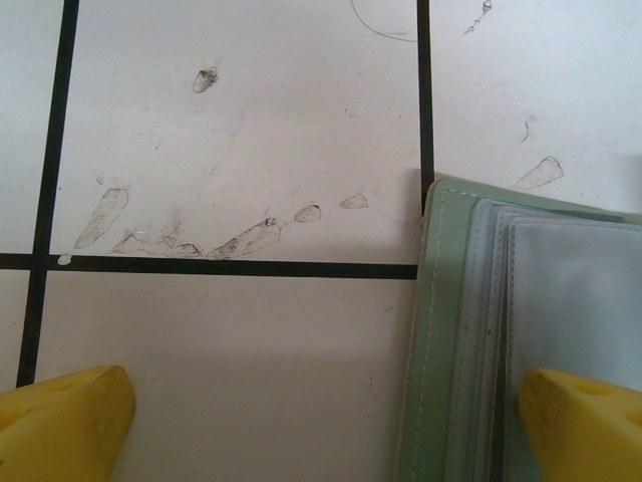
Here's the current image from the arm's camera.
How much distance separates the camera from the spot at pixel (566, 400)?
roughly 78 mm
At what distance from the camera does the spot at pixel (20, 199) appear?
roughly 99 mm
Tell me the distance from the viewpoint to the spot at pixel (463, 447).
roughly 99 mm
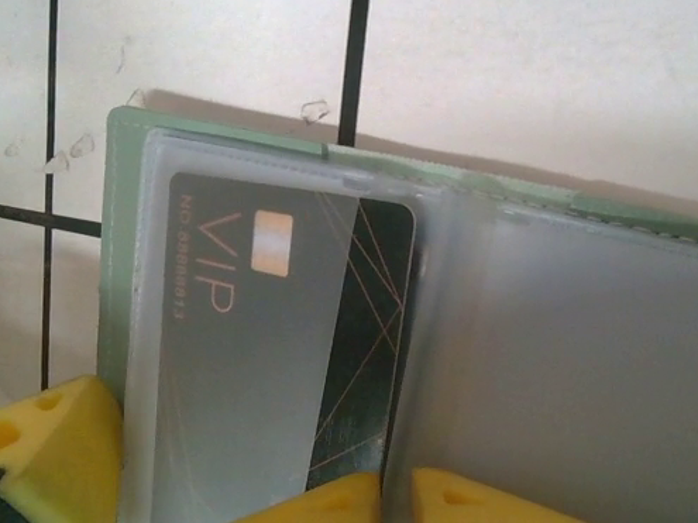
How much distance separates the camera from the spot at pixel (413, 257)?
roughly 92 mm
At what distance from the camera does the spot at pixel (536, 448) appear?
roughly 83 mm
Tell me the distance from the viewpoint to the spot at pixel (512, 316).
roughly 85 mm
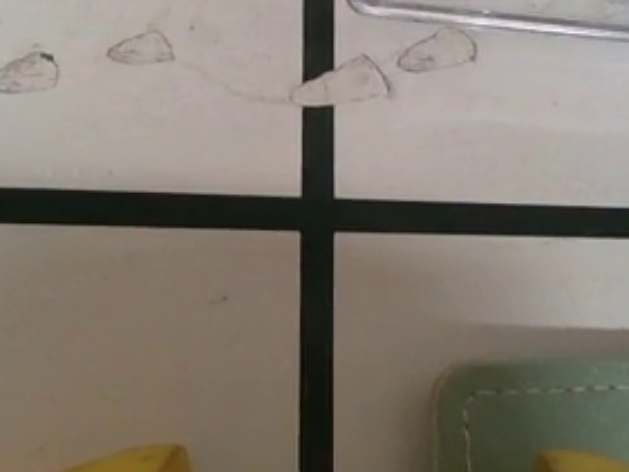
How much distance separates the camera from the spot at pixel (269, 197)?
roughly 103 mm
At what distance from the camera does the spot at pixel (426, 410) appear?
roughly 104 mm
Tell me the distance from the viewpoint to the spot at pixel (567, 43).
roughly 112 mm
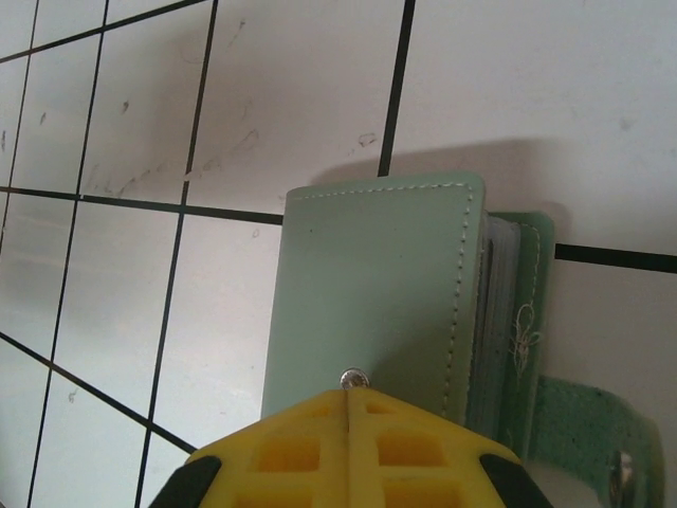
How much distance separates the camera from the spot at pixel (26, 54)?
roughly 301 mm
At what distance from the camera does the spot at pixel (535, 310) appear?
roughly 103 mm
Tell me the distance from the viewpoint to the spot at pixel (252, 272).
roughly 164 mm
